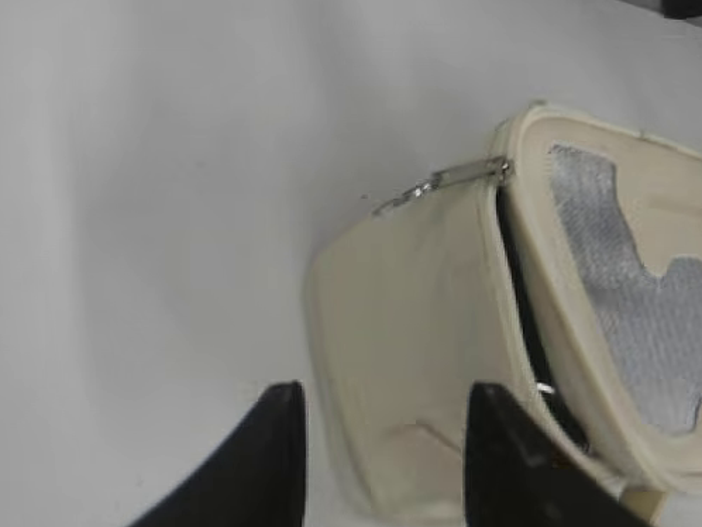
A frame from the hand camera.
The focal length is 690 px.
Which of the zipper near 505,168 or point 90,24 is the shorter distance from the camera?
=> The zipper near 505,168
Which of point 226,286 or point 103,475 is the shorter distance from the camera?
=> Point 103,475
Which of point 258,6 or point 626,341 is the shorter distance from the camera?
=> Point 626,341
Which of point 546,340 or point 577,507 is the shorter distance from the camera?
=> Point 577,507
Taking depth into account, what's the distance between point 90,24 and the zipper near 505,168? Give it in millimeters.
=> 224 millimeters
